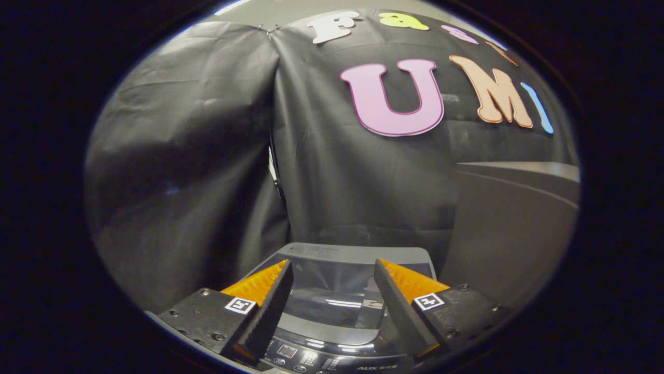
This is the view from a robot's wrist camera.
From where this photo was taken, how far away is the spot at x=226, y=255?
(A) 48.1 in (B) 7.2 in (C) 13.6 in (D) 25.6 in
C
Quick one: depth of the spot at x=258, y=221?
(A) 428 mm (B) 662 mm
A
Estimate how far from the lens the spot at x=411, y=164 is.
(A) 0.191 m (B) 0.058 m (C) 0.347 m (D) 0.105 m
C
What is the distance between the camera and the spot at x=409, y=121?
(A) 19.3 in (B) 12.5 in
B
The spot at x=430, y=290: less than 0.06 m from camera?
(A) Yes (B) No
B
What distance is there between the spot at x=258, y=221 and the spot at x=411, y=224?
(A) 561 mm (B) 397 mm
B
